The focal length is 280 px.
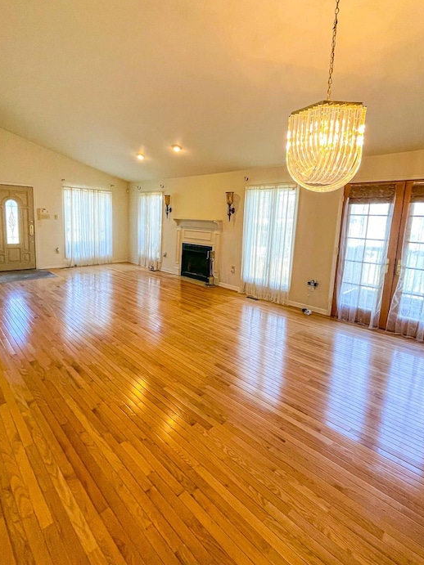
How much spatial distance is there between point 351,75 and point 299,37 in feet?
2.19

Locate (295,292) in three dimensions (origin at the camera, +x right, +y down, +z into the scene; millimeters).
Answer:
(1485, 142, 5034)

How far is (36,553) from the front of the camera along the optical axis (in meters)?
1.31

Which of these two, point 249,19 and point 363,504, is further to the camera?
point 249,19

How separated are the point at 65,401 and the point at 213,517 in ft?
4.66

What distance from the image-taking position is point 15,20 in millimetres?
2547

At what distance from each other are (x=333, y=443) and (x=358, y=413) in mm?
484

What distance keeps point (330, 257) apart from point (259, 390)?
2.79 metres

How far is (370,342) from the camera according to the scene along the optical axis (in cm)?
378

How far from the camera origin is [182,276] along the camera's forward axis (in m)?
7.00

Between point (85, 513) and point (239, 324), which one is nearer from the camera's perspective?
point (85, 513)

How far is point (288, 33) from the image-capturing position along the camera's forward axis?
219cm

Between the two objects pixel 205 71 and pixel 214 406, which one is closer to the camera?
pixel 214 406

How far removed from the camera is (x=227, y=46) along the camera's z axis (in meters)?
2.43

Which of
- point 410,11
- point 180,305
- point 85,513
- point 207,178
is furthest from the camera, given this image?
point 207,178

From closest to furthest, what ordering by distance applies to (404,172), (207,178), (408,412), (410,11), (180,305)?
(410,11) → (408,412) → (404,172) → (180,305) → (207,178)

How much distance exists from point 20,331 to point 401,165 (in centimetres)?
541

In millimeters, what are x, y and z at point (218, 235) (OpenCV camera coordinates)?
(126, -1085, 6091)

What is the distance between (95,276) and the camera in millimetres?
6471

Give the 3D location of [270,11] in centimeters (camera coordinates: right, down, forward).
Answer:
(46, -213, 201)

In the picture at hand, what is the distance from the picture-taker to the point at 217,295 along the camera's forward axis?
5583 mm

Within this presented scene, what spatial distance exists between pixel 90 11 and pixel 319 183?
258 centimetres

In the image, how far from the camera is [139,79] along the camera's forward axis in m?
3.12
